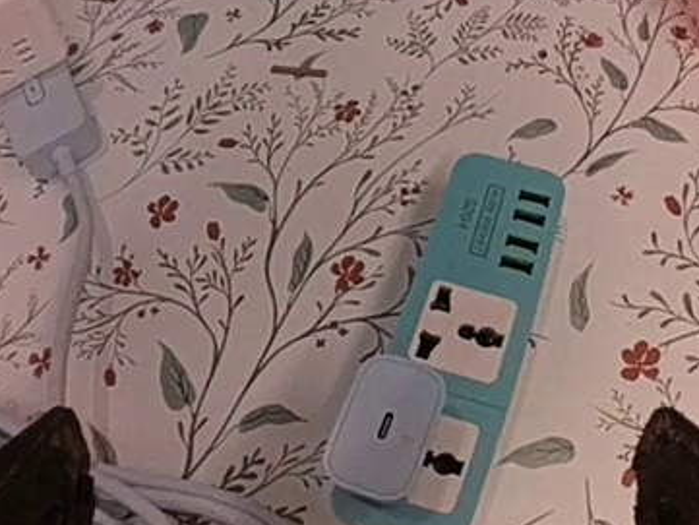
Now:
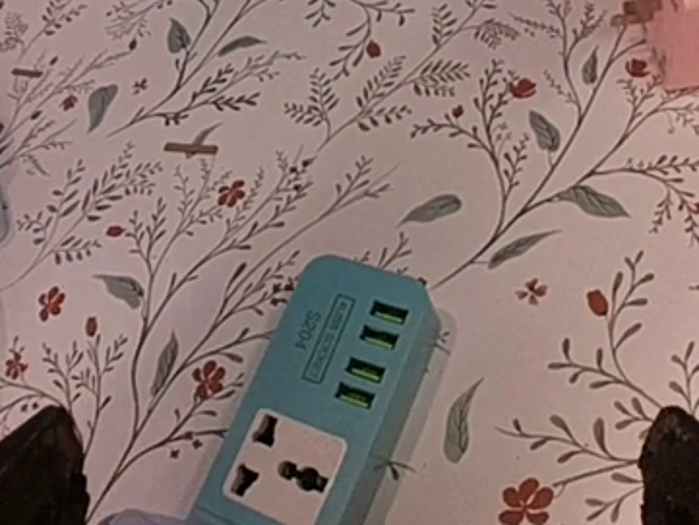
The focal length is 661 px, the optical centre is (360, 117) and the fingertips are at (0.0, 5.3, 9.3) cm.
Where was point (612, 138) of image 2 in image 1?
[667, 83]
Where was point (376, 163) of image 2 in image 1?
[479, 91]
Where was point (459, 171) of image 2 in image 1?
[551, 100]
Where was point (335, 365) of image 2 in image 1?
[496, 241]
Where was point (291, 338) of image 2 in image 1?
[453, 220]
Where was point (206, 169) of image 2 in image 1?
[317, 90]
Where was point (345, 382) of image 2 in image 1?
[506, 254]
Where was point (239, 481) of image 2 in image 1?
[421, 346]
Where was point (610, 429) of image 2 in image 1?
[695, 300]
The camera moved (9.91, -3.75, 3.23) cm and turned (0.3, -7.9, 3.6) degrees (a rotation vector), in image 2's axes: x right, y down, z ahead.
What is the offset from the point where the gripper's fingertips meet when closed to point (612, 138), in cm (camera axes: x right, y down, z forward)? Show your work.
Same point in image 1: (667, 83)
Lens distortion: too large to triangulate
Depth ≈ 27.4 cm
Right of the camera ≈ 11.0 cm
Down from the camera ≈ 0.9 cm
Offset = (right, down, depth) - fingertips = (11.0, 0.9, 27.4) - (0.0, 5.3, 9.3) = (11.0, -4.4, 18.1) cm
Between the fingers? no
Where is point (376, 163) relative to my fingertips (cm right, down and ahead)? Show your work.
Same point in image 1: (479, 91)
Lens distortion: small
Without the rotation = (479, 91) rotated by (-0.3, 7.9, -3.6) degrees = (574, 83)
Disparity in x = 574 - 376 = 198 px
Pixels from centre = 574 - 360 = 214 px
Depth = (focal length · move right - pixels from centre · move ahead) / disparity = (661 · 9.91 - 214 · 3.23) / 198 = (6550.51 - 691.22) / 198 = 5859.29 / 198 = 29.6 cm
Right of the camera = (x - centre x) · depth / focal length = (376 - 360) · 29.6 / 661 = 0.7 cm
Down from the camera = (y - centre y) · depth / focal length = (163 - 117) · 29.6 / 661 = 2.1 cm
Offset = (right, down, depth) - fingertips = (0.7, 2.1, 29.6) - (0.0, 5.3, 9.3) = (0.7, -3.2, 20.3) cm
Between the fingers? no
